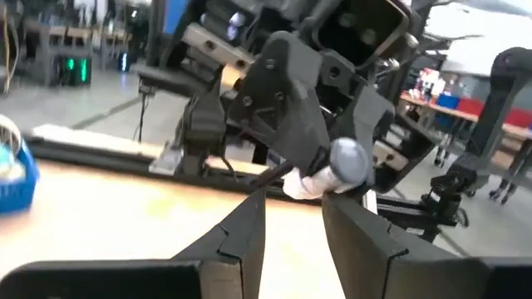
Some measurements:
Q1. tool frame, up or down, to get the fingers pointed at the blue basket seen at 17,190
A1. down

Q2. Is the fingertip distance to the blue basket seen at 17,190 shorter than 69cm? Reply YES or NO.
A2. YES

